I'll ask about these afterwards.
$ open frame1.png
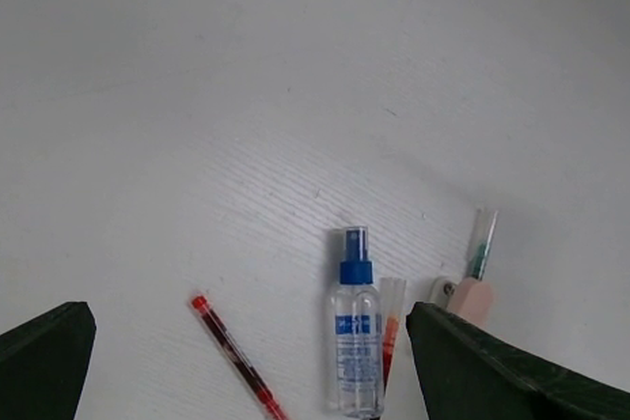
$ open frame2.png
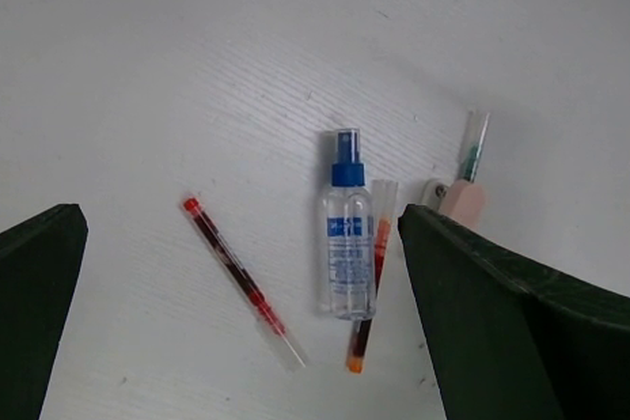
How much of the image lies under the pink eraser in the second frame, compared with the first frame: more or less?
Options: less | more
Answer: more
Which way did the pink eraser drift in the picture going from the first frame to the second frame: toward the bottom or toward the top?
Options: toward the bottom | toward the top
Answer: toward the top
